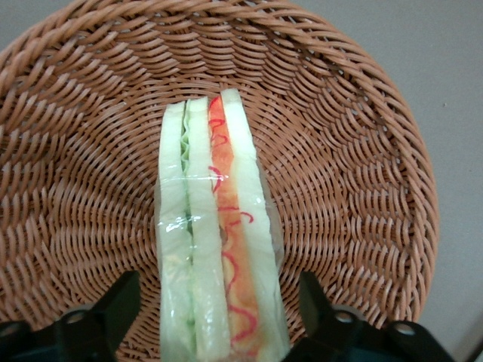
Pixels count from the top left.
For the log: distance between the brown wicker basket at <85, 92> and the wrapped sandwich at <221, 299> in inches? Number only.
6.2
